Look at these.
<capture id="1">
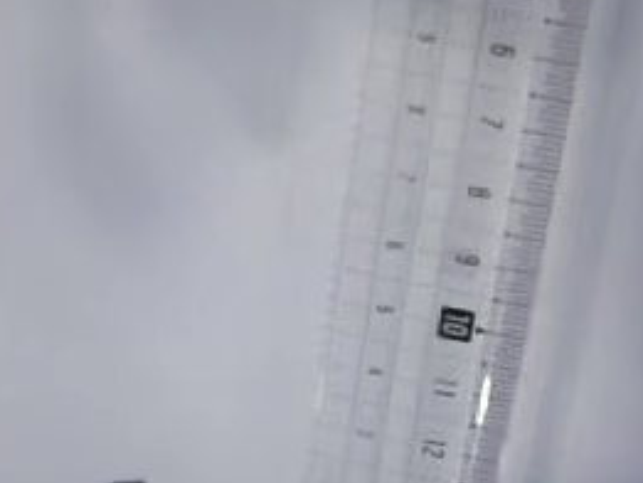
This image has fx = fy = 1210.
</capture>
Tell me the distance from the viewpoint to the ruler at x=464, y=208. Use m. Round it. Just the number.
0.18

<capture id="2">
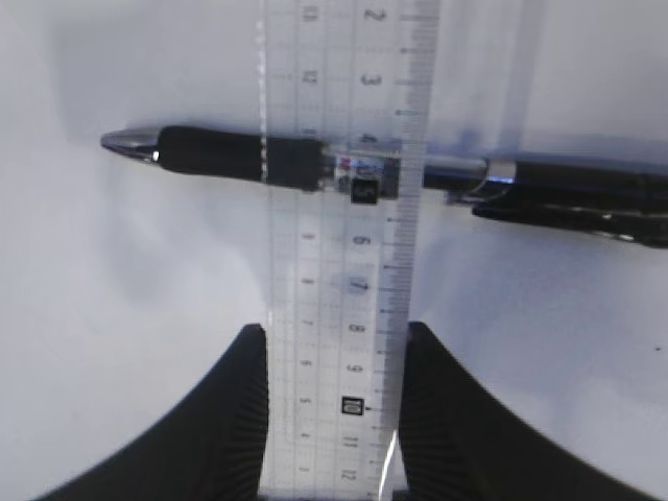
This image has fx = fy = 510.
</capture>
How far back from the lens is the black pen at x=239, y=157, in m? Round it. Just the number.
0.12

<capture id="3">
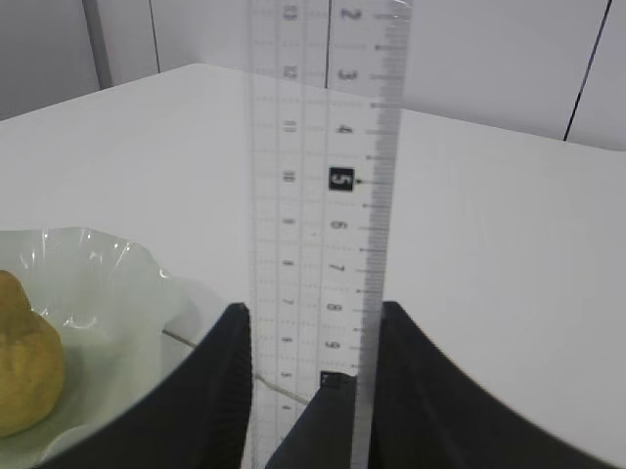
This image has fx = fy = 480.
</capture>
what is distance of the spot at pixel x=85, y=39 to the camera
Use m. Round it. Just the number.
1.08

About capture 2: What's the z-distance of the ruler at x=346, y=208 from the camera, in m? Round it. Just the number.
0.12

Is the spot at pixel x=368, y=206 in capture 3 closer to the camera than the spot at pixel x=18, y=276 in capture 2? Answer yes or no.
yes

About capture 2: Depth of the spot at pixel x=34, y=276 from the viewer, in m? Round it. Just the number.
0.15

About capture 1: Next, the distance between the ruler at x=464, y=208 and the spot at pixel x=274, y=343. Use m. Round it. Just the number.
0.04

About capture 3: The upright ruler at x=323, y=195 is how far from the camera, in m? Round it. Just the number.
0.10

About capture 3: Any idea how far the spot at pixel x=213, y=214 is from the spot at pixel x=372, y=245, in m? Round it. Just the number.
0.40

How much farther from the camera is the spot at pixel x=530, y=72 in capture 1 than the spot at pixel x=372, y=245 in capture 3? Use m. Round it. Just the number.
0.06

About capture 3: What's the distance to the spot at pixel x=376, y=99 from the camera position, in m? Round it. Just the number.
0.09

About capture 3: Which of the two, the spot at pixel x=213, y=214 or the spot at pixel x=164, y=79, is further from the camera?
spot at pixel x=164, y=79

